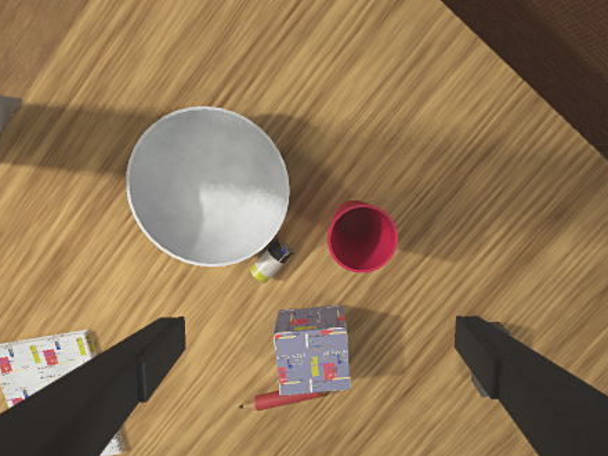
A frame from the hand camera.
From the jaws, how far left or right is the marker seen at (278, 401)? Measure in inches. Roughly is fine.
left by 2
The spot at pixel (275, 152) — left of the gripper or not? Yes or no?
yes
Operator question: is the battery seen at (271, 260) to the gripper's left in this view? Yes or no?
yes
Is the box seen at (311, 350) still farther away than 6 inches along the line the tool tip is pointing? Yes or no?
yes
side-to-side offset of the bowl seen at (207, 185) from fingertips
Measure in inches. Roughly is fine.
left by 5
